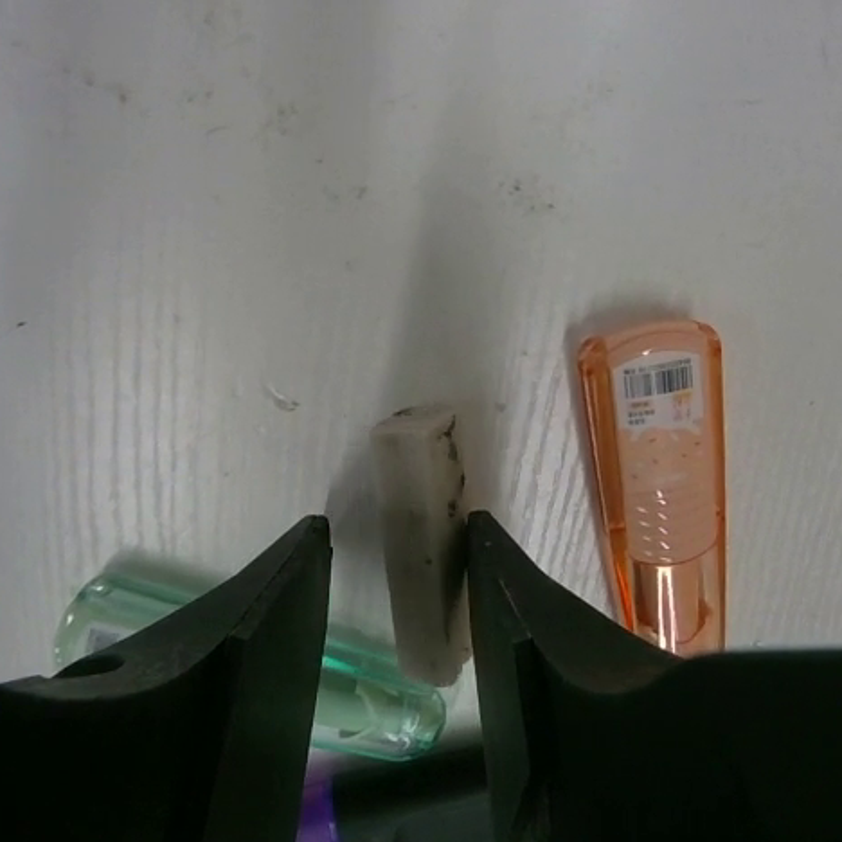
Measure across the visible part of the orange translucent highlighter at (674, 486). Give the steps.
Real size ≈ 2.5 cm
Edges: (596, 489), (724, 485)
Apparent size = √((724 − 596)² + (489 − 485)²) = 128 px
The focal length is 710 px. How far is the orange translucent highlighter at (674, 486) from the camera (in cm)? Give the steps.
Depth = focal length × real size / apparent size = 710 × 2.5 / 128 = 13.9 cm
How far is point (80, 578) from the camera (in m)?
0.157
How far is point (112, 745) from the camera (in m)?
0.048
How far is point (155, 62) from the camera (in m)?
0.131
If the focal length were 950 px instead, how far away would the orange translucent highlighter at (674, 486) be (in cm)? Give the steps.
Depth = focal length × real size / apparent size = 950 × 2.5 / 128 = 18.6 cm
